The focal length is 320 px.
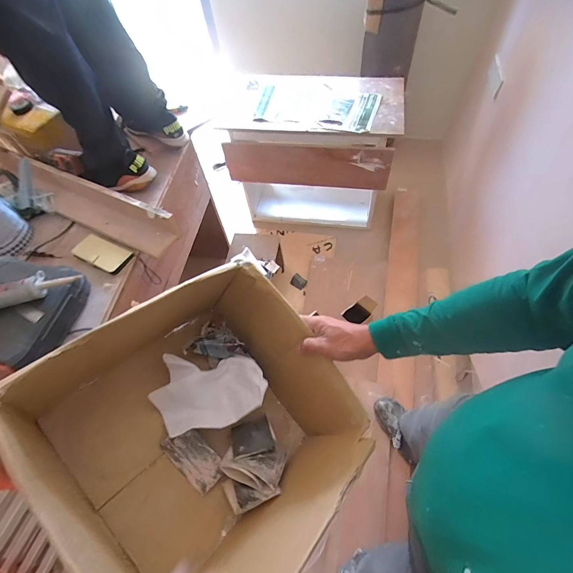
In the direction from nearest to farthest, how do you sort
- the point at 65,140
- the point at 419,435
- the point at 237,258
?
the point at 419,435, the point at 65,140, the point at 237,258

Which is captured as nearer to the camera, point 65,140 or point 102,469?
point 102,469

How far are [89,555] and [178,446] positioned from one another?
210mm

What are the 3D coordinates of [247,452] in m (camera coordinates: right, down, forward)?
(-0.066, 0.280, 0.536)

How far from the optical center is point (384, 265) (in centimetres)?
162.1

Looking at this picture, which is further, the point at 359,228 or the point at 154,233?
the point at 359,228

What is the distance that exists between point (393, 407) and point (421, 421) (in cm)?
56.4

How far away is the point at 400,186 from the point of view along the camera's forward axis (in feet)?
5.931

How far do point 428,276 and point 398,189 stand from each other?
0.571 m

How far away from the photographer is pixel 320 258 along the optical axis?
65.22 inches

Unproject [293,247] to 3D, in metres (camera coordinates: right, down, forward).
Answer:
(0.041, -0.217, 1.757)

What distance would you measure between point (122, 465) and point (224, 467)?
0.523 feet

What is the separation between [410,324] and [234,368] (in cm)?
31.0

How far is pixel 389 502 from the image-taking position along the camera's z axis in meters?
1.088

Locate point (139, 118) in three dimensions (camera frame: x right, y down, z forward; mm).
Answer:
(-490, -563, 1072)

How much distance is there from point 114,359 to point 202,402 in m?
0.169

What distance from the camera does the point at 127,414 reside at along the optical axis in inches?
20.99

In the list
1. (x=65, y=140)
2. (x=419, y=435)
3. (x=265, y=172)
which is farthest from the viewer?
(x=265, y=172)

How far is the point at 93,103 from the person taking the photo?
0.837m

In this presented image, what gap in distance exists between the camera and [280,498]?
52.6 centimetres

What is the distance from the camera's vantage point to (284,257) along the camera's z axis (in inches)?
66.85

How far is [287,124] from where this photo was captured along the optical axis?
4.589 feet

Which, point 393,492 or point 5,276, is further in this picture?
point 393,492
